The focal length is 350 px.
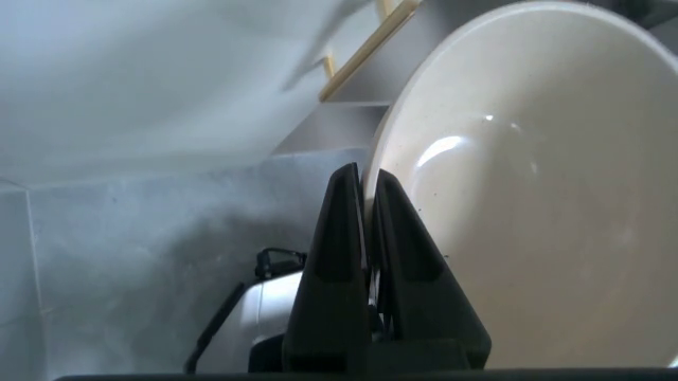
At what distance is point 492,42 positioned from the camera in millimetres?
119

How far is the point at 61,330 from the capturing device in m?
0.66

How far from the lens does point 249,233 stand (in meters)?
0.84

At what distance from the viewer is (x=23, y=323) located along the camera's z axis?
578 millimetres

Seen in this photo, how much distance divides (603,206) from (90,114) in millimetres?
381

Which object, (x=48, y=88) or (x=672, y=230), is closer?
(x=672, y=230)

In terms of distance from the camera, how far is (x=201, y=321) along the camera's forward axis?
0.78 metres

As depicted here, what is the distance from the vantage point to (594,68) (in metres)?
0.13

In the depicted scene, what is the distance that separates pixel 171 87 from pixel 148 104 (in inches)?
1.64

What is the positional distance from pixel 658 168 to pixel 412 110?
0.331ft

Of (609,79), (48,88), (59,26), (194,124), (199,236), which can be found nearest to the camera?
(609,79)

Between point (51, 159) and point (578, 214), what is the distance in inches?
20.84

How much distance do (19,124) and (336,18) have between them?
0.940ft

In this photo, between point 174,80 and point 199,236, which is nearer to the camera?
point 174,80

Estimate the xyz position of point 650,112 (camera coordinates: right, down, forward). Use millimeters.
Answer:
(119, -31, 129)

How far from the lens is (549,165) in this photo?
15.8 centimetres

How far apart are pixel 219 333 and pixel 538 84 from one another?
586mm

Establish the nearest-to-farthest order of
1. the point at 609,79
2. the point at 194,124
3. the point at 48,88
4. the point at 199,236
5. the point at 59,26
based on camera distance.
the point at 609,79
the point at 59,26
the point at 48,88
the point at 194,124
the point at 199,236

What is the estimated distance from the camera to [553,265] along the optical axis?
0.16 m

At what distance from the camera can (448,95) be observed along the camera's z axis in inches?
5.40

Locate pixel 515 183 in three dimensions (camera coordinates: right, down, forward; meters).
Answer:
(0.084, -0.006, 0.161)

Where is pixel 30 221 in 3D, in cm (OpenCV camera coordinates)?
(-59.1, 5.0, 65.5)

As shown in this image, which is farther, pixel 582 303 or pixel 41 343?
pixel 41 343
